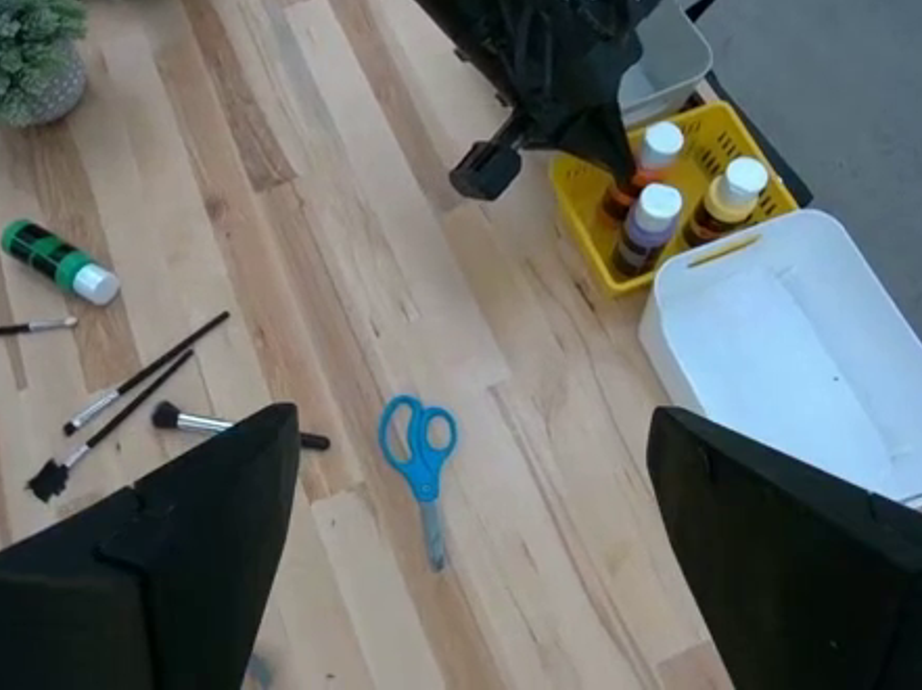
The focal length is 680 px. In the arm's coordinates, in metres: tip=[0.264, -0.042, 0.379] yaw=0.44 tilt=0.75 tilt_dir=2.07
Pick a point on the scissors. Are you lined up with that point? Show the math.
Scissors: at (427, 456)
Where the gripper would land if lowered straight down: (458, 556)
Error right in the picture ≈ -0.022 m
Error up in the picture ≈ 0.069 m
Picture right, in the arm's axes = (cos(yaw), sin(yaw)) = (cos(0.44), sin(0.44)) = (0.905, 0.426)
Picture up, in the arm's axes = (-sin(yaw), cos(yaw)) = (-0.426, 0.905)
Move = error right × picture right + error up × picture up = -0.022 × (0.905, 0.426) + 0.069 × (-0.426, 0.905) = (-0.049, 0.053) m
Target = tip + move = (0.264, -0.042) + (-0.049, 0.053) = (0.215, 0.011) m
Distance to move = √((-0.049)² + 0.053²) = 0.072 m
Lined up (within 0.02 m)? 0.072 ≥ 0.02, so no
